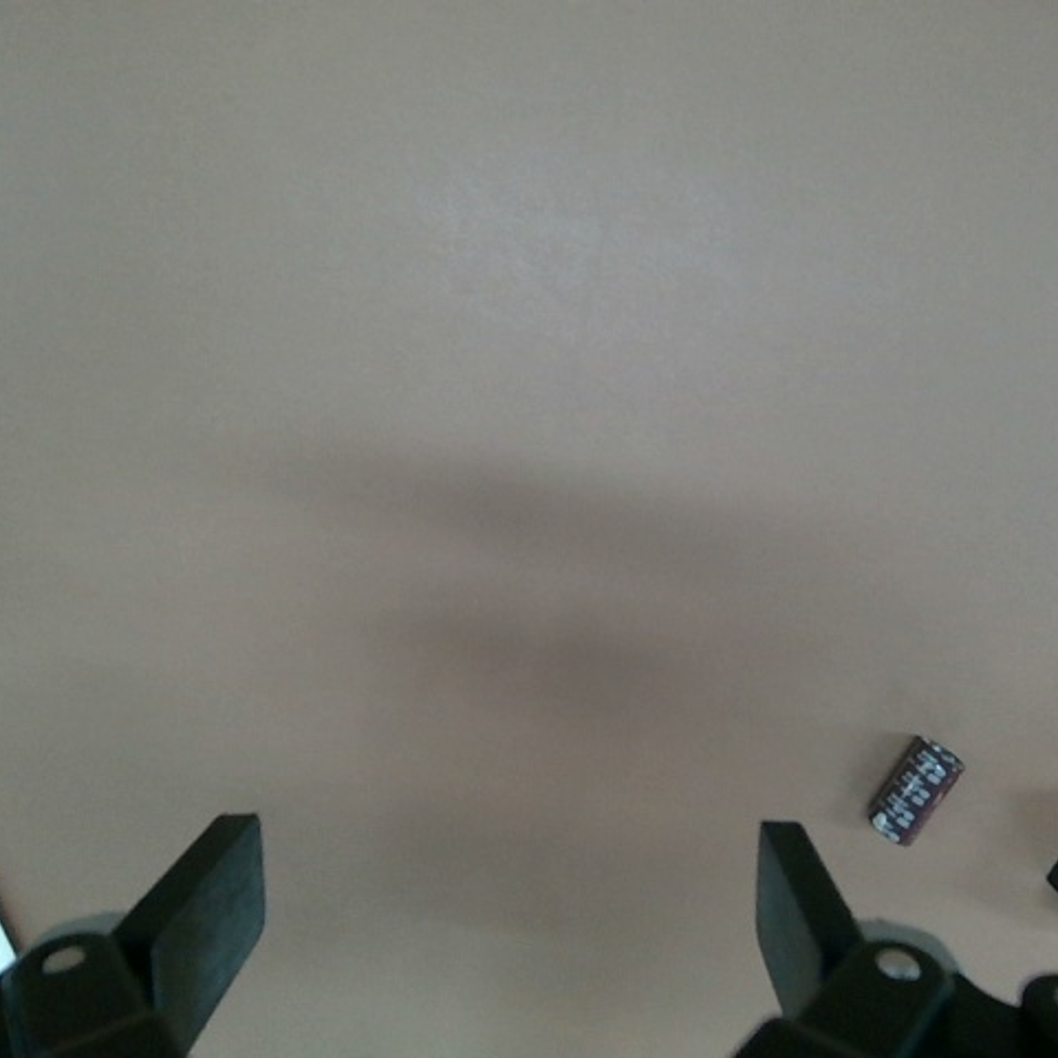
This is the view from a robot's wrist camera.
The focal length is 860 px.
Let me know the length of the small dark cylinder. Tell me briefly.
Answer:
Estimated 6 cm.
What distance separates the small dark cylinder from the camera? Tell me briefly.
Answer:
About 51 cm.
